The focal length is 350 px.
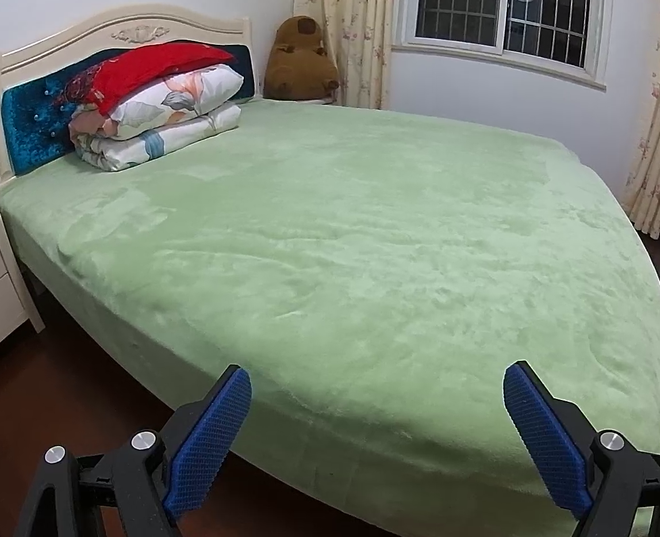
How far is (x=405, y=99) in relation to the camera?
2.35 m

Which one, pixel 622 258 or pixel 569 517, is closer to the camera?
pixel 569 517

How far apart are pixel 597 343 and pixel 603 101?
228.5 cm

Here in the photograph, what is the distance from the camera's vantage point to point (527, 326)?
353 millimetres

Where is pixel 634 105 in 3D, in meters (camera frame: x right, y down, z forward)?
(1.920, -1.105, 1.475)

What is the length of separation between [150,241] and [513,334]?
56.4cm

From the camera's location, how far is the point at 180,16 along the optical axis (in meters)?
1.51

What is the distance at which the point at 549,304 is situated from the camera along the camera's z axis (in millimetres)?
383

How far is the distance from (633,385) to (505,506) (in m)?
0.20

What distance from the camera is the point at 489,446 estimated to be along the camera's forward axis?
0.824 feet

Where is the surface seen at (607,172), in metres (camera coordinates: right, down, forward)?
(1.863, -0.683, 1.805)

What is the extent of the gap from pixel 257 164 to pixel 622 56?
7.686ft

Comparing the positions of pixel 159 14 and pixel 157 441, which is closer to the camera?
pixel 157 441

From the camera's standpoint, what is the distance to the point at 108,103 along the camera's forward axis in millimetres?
910

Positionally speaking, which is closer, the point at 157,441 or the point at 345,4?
the point at 157,441

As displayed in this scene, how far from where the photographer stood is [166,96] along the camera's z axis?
107.4 cm

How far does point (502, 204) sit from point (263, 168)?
1.956 ft

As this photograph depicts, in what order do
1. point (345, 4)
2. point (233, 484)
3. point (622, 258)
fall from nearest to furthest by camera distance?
point (622, 258) < point (233, 484) < point (345, 4)

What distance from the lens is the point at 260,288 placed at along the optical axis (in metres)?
0.44

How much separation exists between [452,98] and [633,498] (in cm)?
259.2

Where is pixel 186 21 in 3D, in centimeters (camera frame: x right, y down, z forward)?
(-88.3, -140.3, 155.3)

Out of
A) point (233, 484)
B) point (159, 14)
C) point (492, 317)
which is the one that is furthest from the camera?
point (159, 14)

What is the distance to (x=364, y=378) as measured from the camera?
0.32 metres
